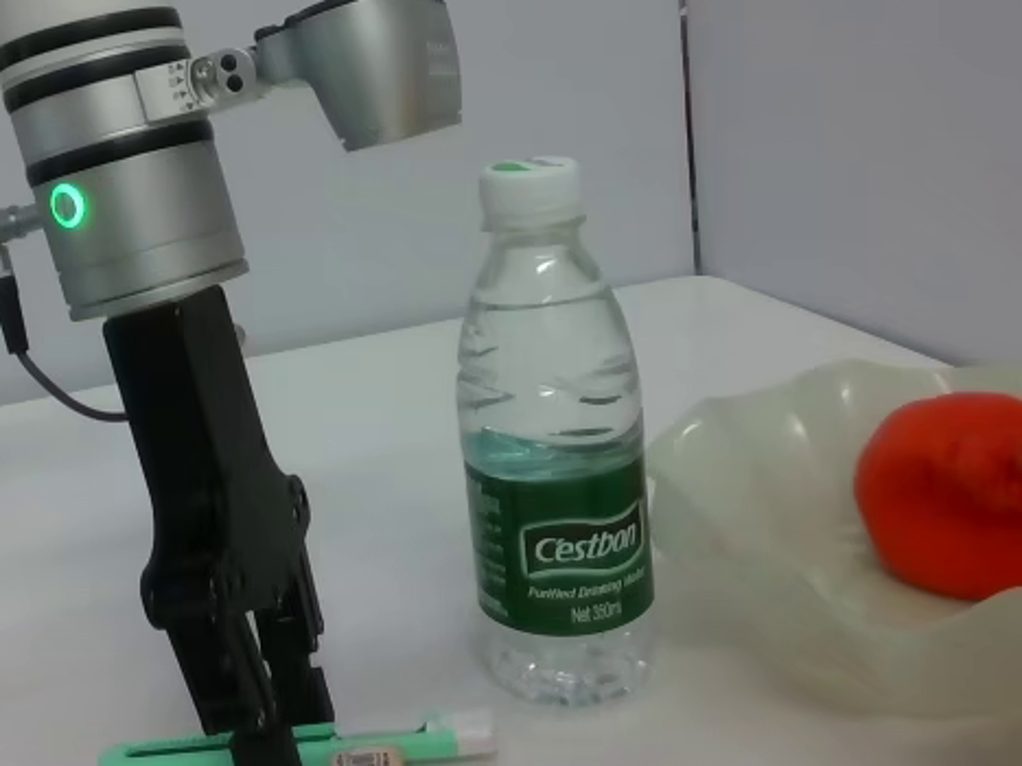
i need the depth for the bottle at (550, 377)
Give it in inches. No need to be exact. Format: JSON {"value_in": 16}
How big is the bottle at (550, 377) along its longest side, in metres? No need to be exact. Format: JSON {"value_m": 0.18}
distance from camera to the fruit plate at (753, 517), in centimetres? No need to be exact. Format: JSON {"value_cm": 52}
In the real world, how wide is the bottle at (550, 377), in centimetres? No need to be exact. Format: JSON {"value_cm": 6}
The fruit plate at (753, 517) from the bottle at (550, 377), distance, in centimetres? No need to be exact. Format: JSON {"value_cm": 15}
